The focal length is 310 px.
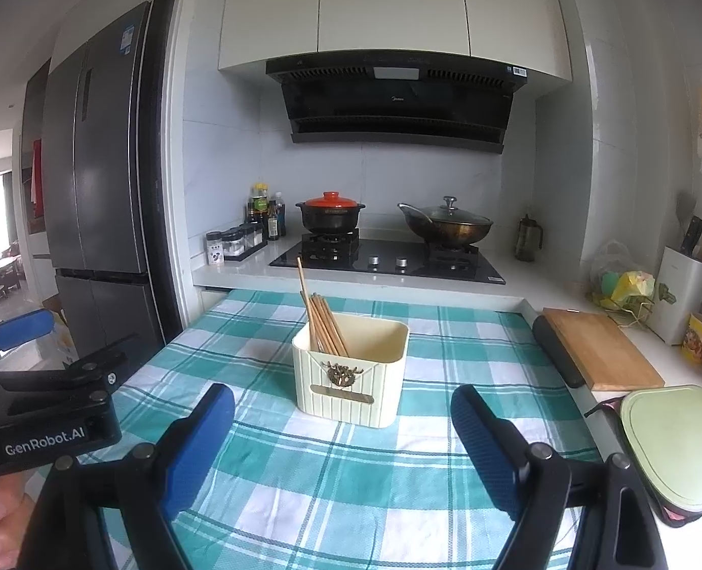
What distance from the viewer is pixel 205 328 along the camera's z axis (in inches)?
27.80

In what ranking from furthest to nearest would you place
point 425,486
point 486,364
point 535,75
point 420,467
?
point 535,75, point 486,364, point 420,467, point 425,486

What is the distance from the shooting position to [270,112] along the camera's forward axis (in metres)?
1.271

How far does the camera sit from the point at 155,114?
0.701 m

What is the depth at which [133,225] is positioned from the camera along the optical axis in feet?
2.813

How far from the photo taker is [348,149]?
1288 millimetres

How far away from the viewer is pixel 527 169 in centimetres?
117.1

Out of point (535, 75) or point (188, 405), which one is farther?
point (535, 75)

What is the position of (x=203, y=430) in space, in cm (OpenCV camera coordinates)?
(-5.1, 5.0, 9.1)

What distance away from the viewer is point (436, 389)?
0.529m

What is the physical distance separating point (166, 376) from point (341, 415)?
0.358m

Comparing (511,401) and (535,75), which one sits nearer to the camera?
(511,401)

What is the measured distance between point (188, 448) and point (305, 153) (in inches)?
55.53

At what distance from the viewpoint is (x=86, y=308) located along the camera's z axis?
106.6 cm

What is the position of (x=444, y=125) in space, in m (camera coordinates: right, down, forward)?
(0.376, -0.637, 1.086)

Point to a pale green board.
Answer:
[675, 448]

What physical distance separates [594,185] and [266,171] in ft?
4.415

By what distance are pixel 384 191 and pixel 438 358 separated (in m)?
0.905
